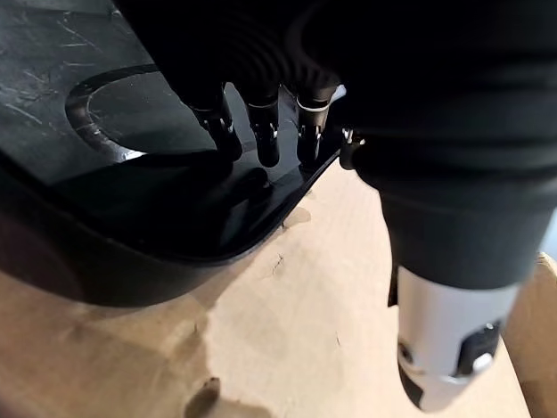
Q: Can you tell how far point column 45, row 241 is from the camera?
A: Roughly 8.2 centimetres.
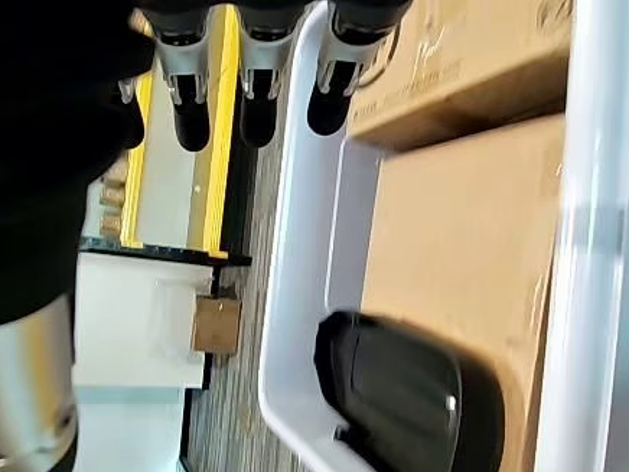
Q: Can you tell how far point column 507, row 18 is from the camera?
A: Roughly 31.1 centimetres.
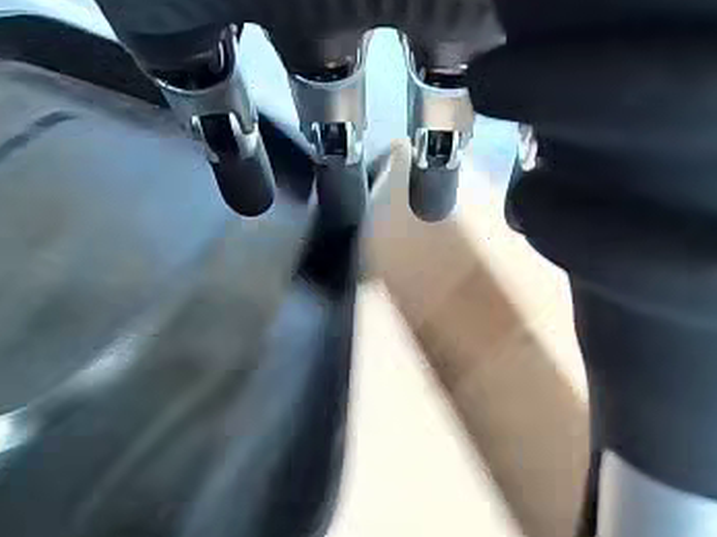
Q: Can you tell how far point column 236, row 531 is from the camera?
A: Roughly 13.2 centimetres.
